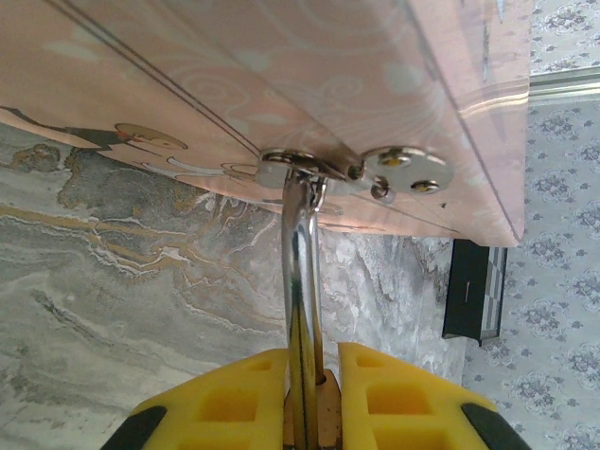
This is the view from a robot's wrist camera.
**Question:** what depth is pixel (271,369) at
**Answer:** Approximately 8 centimeters

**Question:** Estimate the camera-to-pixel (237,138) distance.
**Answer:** Approximately 7 centimeters

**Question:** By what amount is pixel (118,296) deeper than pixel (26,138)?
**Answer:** Approximately 2 centimeters

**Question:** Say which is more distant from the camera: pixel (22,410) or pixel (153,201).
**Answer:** Pixel (153,201)

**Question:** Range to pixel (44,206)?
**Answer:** Approximately 9 centimeters

